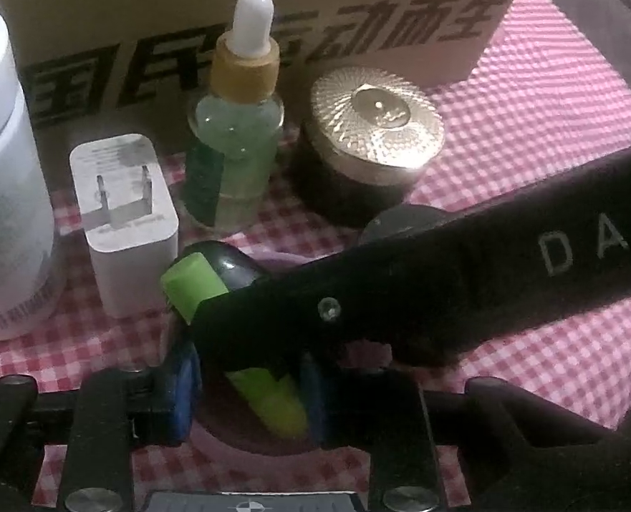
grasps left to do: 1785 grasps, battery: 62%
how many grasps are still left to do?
there are 1785 grasps left to do.

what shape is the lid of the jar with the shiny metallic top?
the lid is round.

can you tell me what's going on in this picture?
a black gripper is reaching over a checked tablecloth with a green and black object near its jaws, and a charger, a dropper bottle and a gold-topped jar sit behind it in front of a cardboard box.

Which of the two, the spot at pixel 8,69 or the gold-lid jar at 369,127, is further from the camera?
gold-lid jar at 369,127

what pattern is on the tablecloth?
checkered

